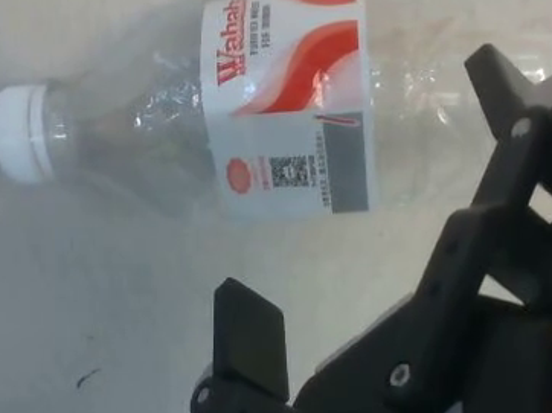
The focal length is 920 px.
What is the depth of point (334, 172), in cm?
28.0
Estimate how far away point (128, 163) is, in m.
0.292
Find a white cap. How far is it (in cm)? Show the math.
Location: (17, 136)
Edge pixels: (16, 85), (24, 183)
Size in pixels = √((24 − 16)² + (183 − 85)²) = 98 px
Physical size ≈ 3.1 cm
Depth = focal length × physical size ÷ size in pixels = 920 × 3.1 ÷ 98 = 29.1 cm
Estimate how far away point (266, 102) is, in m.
0.266
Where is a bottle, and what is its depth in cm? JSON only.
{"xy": [319, 101], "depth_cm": 26.4}
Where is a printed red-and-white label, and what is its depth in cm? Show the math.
Location: (285, 55)
Edge pixels: (204, 110), (368, 98)
Size in pixels = √((368 − 204)² + (110 − 98)²) = 164 px
Physical size ≈ 4.7 cm
Depth = focal length × physical size ÷ size in pixels = 920 × 4.7 ÷ 164 = 26.4 cm
